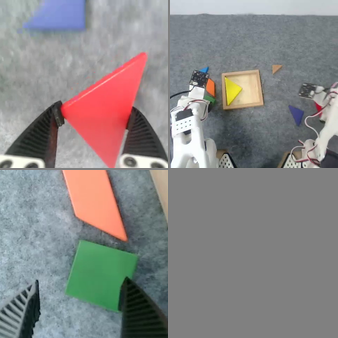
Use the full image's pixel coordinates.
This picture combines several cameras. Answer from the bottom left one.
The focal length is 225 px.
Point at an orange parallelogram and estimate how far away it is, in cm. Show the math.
Position in the image: (92, 192)
Edges: (70, 200), (111, 187)
Size in the image = √((111 − 70)² + (200 − 187)²) = 43 px
True size ≈ 2.5 cm
Depth = focal length × true size ÷ size in the image = 225 × 2.5 ÷ 43 = 13.1 cm
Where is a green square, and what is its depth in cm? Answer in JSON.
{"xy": [101, 275], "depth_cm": 13.4}
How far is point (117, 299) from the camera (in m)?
0.132
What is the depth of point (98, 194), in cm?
13.6
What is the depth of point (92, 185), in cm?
13.7
